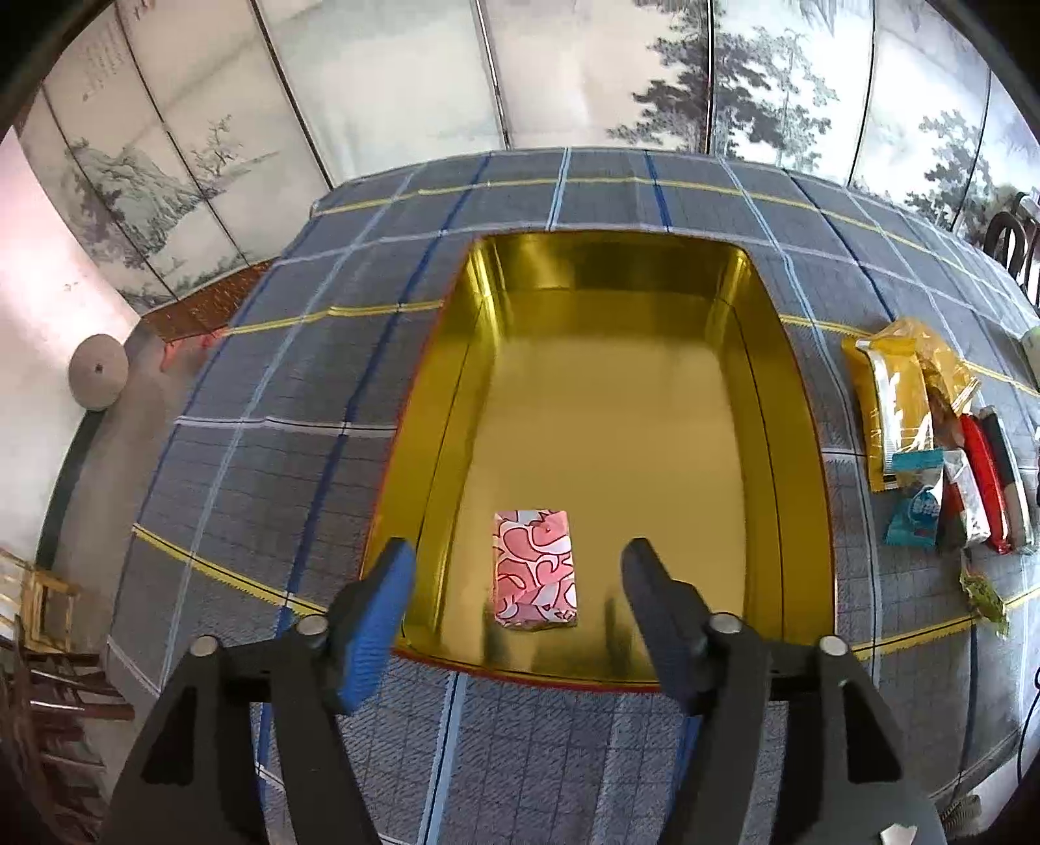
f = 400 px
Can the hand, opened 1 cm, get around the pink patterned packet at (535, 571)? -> Nope.
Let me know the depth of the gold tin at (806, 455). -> 13.8 cm.
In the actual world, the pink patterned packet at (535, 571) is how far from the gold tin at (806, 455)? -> 12.4 cm.
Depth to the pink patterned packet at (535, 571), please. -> 14.8 cm.
